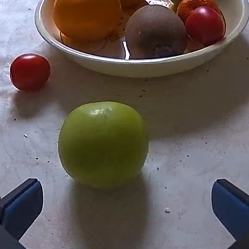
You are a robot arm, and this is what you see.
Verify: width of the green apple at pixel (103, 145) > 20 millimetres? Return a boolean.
True
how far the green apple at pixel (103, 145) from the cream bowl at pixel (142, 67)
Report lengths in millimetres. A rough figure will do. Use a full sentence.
The distance separating the green apple at pixel (103, 145) and the cream bowl at pixel (142, 67) is roughly 78 millimetres.
